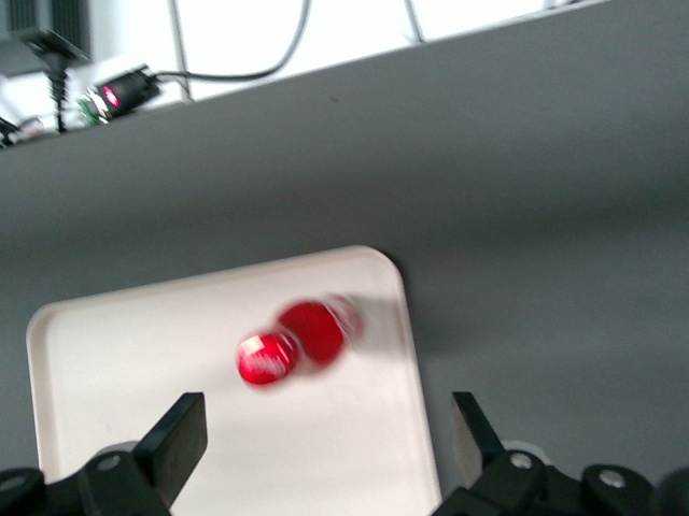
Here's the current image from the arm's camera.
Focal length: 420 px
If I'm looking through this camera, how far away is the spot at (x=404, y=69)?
38.3 cm
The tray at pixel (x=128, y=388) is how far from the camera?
39.6 cm
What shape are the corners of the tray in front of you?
The tray's corners are rounded.
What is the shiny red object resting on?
The red object is on the whitish tray.
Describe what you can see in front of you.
A whitish tray lies on a grey surface, with a blurry, shiny red object on it that has a clear part at one end. Two black gripper fingers reach in from the bottom of the view. At the top, black cables and a connector with a red light lie against a bright white background.
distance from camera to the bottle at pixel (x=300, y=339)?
27.3 cm
